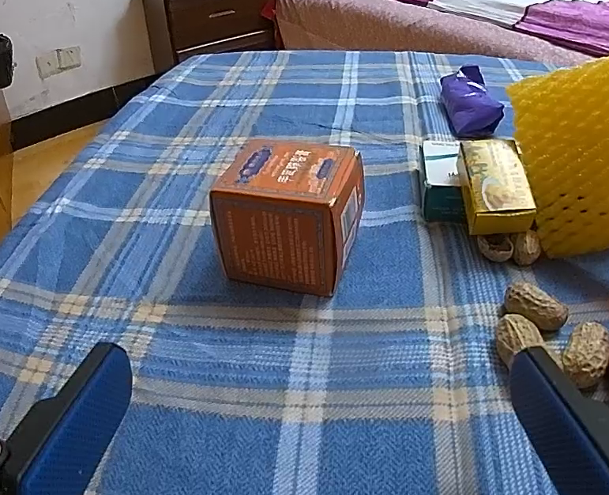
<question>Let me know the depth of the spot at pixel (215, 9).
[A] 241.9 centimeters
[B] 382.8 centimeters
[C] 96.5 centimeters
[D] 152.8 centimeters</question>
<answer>[D] 152.8 centimeters</answer>
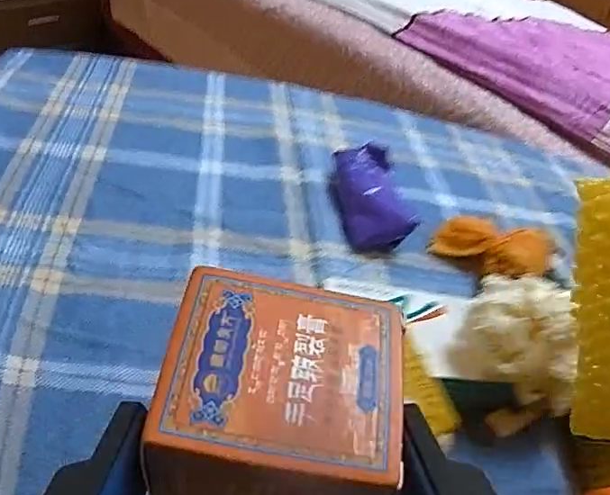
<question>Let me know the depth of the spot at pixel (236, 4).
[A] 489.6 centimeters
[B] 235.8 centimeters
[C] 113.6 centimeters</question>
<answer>[C] 113.6 centimeters</answer>
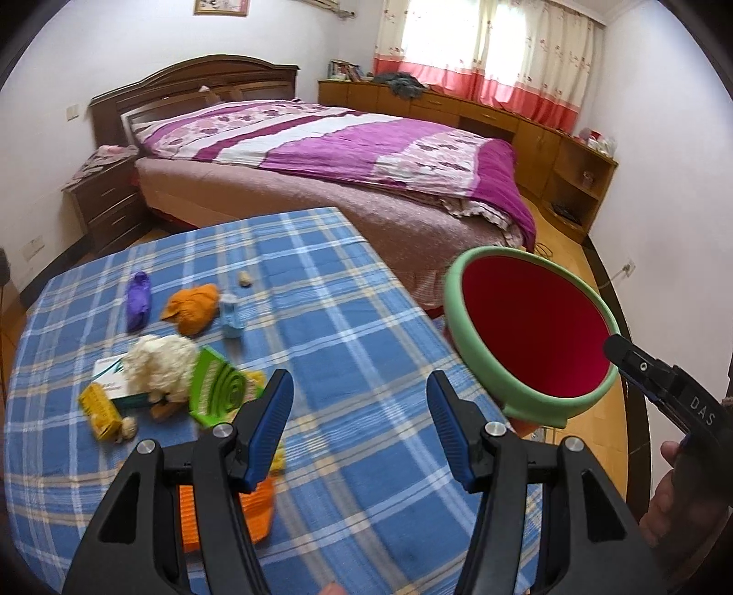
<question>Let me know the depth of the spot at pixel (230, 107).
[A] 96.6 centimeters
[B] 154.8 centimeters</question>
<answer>[B] 154.8 centimeters</answer>
